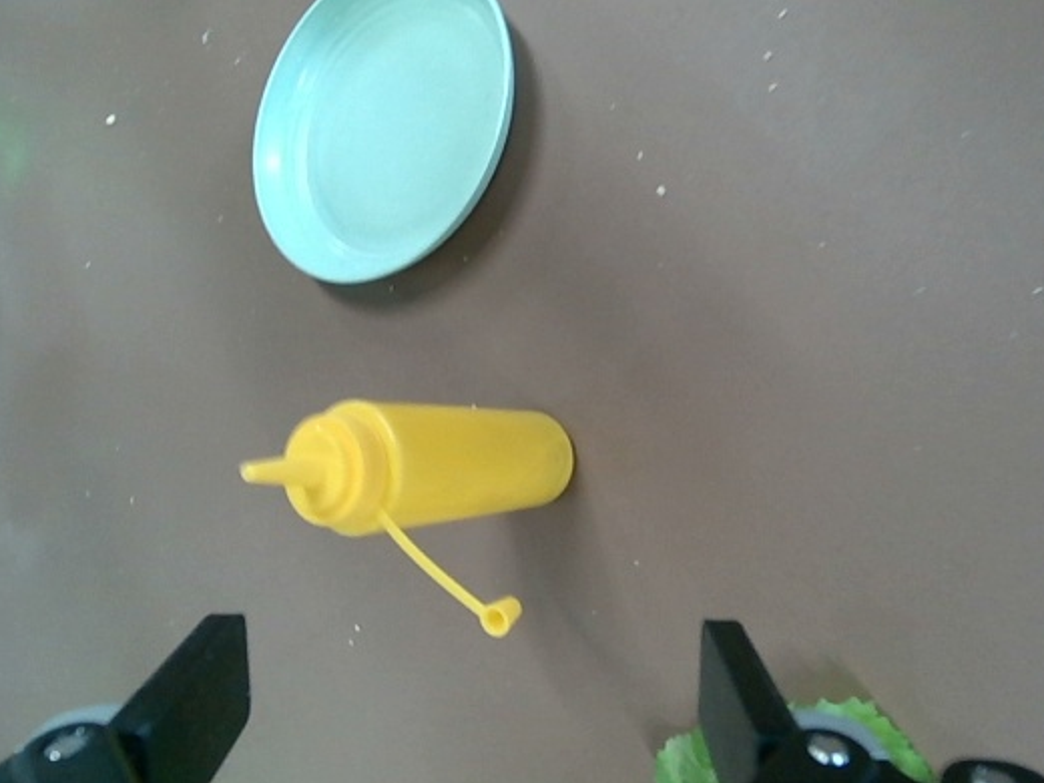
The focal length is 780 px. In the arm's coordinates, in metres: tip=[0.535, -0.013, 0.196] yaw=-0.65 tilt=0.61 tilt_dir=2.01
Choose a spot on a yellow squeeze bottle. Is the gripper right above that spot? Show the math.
Yellow squeeze bottle: at (370, 466)
Going straight down, the gripper lands at: (751, 551)
Error right in the picture ≈ -0.085 m
Error up in the picture ≈ 0.037 m
Picture right, in the arm's axes = (cos(yaw), sin(yaw)) = (cos(-0.65), sin(-0.65)) = (0.796, -0.605)
Picture up, in the arm's axes = (-sin(yaw), cos(yaw)) = (0.605, 0.796)
Move = error right * picture right + error up * picture up = -0.085 * (0.796, -0.605) + 0.037 * (0.605, 0.796) = (-0.045, 0.081) m
Goal = tip + move = (0.535, -0.013) + (-0.045, 0.081) = (0.490, 0.068) m
Distance to move = sqrt((-0.045)^2 + 0.081^2) = 0.093 m
Lined up (within 0.02 m)? 0.093 >= 0.02, so no
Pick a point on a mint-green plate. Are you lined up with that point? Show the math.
Mint-green plate: at (382, 121)
Going straight down, the gripper lands at: (751, 551)
Error right in the picture ≈ -0.209 m
Error up in the picture ≈ 0.248 m
Picture right, in the arm's axes = (cos(yaw), sin(yaw)) = (cos(-0.65), sin(-0.65)) = (0.796, -0.605)
Picture up, in the arm's axes = (-sin(yaw), cos(yaw)) = (0.605, 0.796)
Move = error right * picture right + error up * picture up = -0.209 * (0.796, -0.605) + 0.248 * (0.605, 0.796) = (-0.016, 0.324) m
Goal = tip + move = (0.535, -0.013) + (-0.016, 0.324) = (0.519, 0.311) m
Distance to move = sqrt((-0.016)^2 + 0.324^2) = 0.324 m
Lined up (within 0.02 m)? 0.324 >= 0.02, so no
